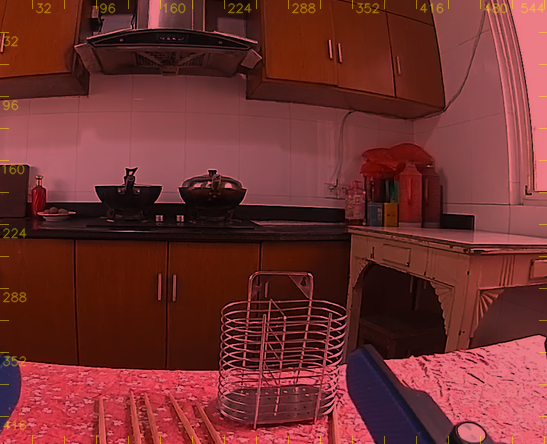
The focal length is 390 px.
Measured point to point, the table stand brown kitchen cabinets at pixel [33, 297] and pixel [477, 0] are 2.53 m apart.
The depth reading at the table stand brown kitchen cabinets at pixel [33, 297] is 1.30 m.
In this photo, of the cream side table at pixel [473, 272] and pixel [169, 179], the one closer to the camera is the cream side table at pixel [473, 272].
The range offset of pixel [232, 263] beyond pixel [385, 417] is 1.43 m.
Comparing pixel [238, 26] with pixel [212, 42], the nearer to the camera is pixel [212, 42].
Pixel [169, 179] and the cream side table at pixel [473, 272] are 1.53 m apart.
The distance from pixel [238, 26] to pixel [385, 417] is 2.29 m.
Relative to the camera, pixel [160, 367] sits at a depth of 1.47 m.
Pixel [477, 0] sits 1.62 m from the camera.
